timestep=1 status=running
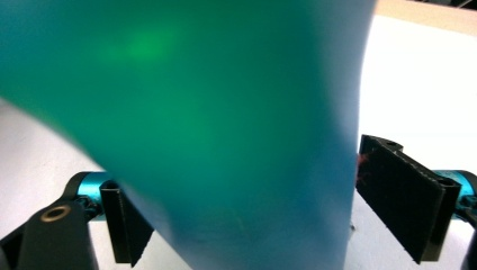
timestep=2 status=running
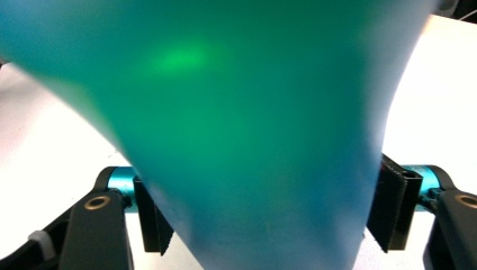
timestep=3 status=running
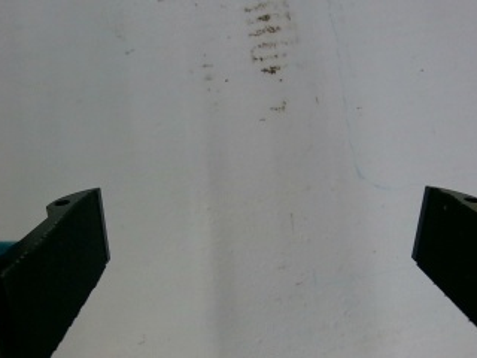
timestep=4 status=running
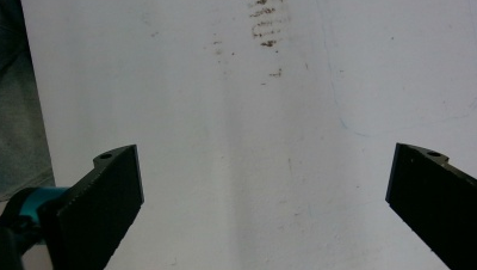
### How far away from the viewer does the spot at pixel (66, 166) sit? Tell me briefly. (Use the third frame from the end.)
Depth: 23.4 cm.

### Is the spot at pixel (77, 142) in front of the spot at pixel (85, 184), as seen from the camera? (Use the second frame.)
No

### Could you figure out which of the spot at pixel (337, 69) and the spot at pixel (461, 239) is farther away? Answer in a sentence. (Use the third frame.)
The spot at pixel (337, 69) is further.

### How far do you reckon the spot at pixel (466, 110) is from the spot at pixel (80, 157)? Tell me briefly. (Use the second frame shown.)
About 34.2 cm apart.

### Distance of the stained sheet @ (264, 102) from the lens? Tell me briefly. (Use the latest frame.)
About 27.6 cm from the camera.

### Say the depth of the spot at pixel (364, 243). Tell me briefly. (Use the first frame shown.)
Roughly 13.8 cm.

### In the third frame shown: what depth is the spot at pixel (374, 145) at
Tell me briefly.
Approximately 29.3 cm.

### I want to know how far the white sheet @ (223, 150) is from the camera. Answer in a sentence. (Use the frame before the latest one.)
That's 27.2 cm.

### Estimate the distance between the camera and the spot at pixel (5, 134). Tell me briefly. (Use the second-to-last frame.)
Roughly 24.5 cm.

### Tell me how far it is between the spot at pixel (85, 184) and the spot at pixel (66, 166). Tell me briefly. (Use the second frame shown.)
Around 4.0 cm.

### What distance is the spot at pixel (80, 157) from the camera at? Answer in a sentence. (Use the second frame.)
That's 24.0 cm.

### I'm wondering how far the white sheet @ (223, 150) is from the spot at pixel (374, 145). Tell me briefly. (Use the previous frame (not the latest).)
Roughly 13.6 cm in a straight line.

